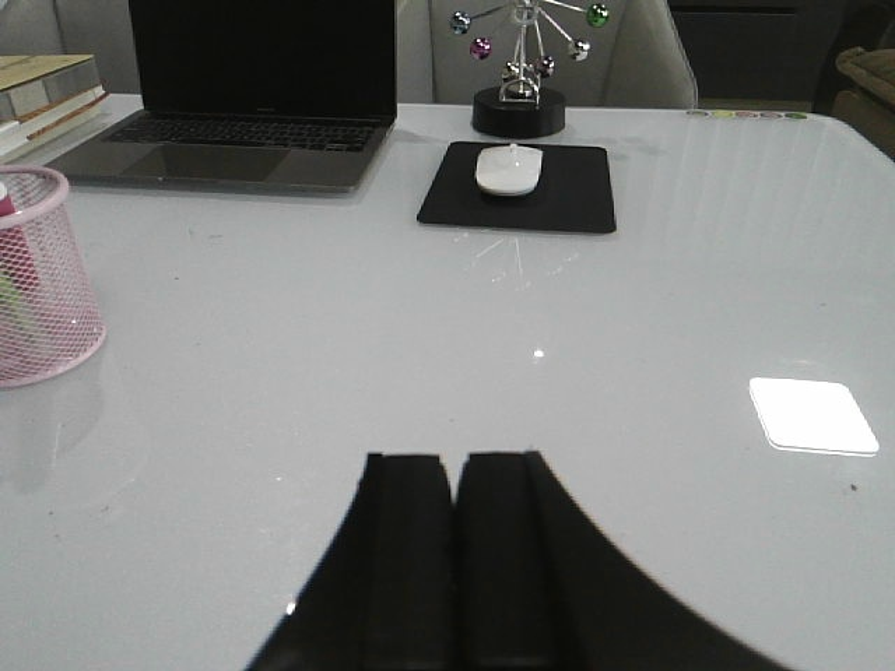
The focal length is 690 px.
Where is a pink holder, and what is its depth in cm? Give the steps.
Pixel: (51, 322)
Edge pixels: (53, 171), (53, 375)
Apparent span = 375 - 171 = 204 px
Actual span ~ 11.7 cm
Distance from the camera = focal length * actual span / apparent span = 690 * 11.7 / 204 = 39.6 cm
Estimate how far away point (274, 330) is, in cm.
43.7
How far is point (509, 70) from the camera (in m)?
0.763
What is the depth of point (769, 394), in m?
0.383
